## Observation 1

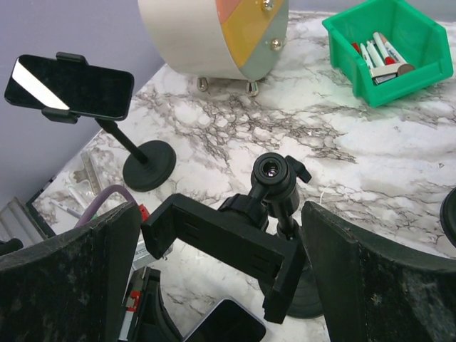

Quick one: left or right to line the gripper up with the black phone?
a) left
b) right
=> a
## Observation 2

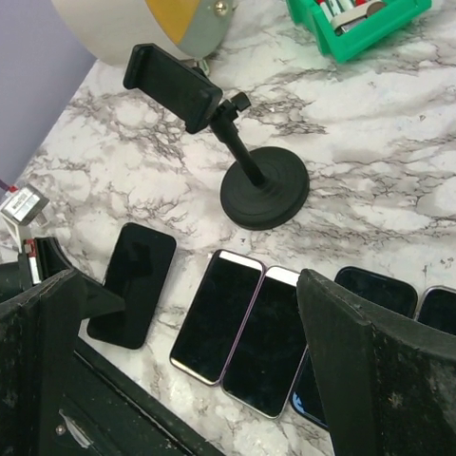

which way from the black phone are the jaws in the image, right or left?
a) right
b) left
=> a
